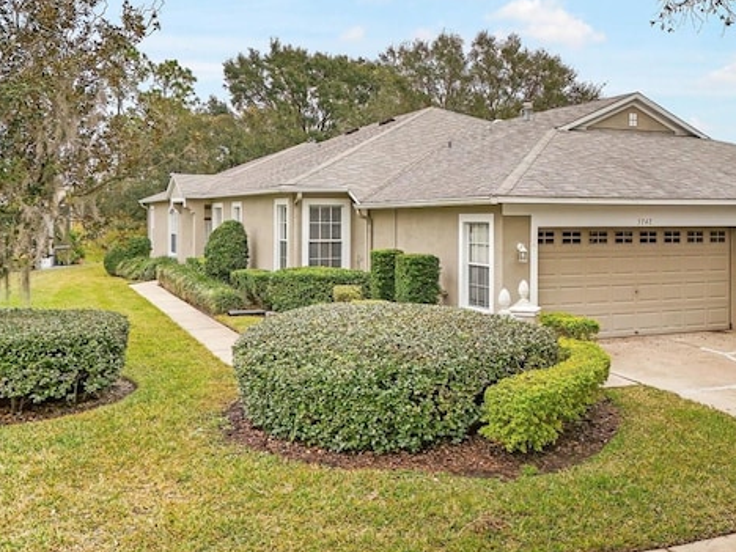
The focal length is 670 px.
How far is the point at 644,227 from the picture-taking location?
39.2 ft

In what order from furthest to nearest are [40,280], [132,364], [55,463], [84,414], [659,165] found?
[40,280], [659,165], [132,364], [84,414], [55,463]

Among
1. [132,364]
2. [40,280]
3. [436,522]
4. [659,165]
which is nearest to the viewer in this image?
[436,522]

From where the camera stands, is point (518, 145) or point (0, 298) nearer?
point (518, 145)

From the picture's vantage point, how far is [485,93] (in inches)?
1644

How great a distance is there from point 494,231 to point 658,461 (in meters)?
6.04

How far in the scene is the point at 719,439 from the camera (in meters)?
6.38

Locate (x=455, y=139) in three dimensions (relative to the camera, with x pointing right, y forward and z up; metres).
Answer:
(2.31, 17.52, 3.62)

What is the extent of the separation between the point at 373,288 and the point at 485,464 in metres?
7.97

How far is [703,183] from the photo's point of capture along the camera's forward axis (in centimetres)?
1246

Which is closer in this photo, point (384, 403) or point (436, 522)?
point (436, 522)

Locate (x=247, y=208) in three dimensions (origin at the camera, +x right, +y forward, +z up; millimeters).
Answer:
(-3357, 18953, 1908)

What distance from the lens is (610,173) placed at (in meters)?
12.1

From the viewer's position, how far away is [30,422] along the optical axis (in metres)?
7.09

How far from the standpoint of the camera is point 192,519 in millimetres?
4735

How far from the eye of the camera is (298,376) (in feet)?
20.3

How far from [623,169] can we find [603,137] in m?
1.52

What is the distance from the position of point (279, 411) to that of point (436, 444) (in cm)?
147

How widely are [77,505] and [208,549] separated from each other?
1295mm

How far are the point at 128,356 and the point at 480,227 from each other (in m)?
6.17

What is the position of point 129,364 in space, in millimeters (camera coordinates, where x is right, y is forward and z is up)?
(-3382, 9832, -1242)

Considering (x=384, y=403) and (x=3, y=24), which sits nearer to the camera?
(x=384, y=403)

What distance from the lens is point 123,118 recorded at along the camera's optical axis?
345 inches
